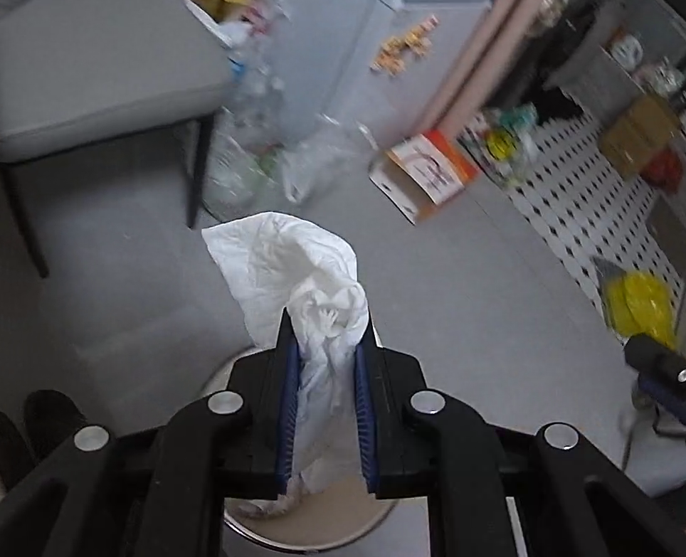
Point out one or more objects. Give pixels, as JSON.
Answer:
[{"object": "tissue", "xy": [302, 281]}]

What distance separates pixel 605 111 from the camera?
7.339 feet

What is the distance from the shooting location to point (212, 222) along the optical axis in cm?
100.6

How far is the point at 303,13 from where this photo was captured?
2.860 feet

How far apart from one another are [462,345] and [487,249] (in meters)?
0.358

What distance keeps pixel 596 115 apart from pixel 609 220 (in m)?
1.011

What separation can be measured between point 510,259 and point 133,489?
54.83 inches

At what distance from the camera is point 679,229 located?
6.914 ft

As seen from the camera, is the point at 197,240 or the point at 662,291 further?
the point at 662,291

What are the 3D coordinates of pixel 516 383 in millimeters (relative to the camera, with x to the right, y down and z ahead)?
(477, 302, 1121)

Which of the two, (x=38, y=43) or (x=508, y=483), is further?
(x=38, y=43)

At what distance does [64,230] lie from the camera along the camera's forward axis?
83.5 cm

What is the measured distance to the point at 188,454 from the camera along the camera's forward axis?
0.066 metres

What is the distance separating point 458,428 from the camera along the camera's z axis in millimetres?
75

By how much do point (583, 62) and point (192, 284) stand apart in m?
2.486

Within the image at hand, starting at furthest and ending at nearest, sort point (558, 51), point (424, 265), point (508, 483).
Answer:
point (558, 51), point (424, 265), point (508, 483)

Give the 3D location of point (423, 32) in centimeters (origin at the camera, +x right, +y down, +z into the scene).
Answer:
(18.7, -53.9, 85.0)

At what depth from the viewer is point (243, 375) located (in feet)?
0.305
